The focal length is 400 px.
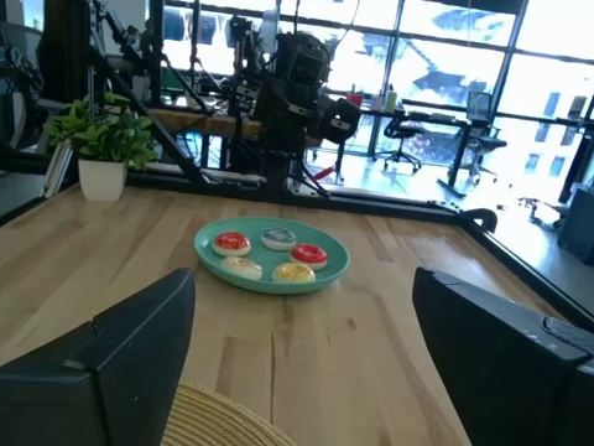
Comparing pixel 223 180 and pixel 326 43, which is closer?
pixel 326 43

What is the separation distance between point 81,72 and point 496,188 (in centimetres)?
468.2

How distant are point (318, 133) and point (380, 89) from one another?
4.426 m

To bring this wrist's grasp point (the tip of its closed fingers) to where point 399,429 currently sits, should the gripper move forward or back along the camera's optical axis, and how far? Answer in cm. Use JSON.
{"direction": "forward", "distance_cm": 19.3}

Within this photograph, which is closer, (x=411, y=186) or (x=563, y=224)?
(x=563, y=224)

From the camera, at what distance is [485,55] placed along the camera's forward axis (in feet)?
14.548

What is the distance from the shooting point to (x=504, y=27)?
4.338 metres

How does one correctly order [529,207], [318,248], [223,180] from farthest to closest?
1. [529,207]
2. [223,180]
3. [318,248]

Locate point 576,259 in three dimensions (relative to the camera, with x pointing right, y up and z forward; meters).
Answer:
(2.165, -0.285, 3.230)

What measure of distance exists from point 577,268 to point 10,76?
3.559 meters

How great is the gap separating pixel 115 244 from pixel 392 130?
4.547 metres

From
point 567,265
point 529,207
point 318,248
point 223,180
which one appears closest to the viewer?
point 318,248

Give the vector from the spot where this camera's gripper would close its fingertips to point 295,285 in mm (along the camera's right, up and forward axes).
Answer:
(-7, -49, 326)

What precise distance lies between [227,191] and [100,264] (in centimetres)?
32.6

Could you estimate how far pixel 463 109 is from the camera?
4602 mm

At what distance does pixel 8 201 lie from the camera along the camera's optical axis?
1.877ft

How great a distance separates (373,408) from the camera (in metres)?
0.318

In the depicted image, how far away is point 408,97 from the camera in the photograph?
4.650 metres

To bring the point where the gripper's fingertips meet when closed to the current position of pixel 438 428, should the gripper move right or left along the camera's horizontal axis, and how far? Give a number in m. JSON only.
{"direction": "right", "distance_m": 0.103}

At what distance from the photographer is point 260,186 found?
2.474 ft

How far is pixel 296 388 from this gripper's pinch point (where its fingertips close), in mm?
243

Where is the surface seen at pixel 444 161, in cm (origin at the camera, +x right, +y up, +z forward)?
(170.1, 70.8, 474.2)

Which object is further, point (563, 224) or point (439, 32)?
point (439, 32)

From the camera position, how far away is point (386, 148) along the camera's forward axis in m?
4.838

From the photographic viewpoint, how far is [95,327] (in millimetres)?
69

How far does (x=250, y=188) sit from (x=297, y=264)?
1.028 ft

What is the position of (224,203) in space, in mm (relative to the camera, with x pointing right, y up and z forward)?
(-130, 34, 714)
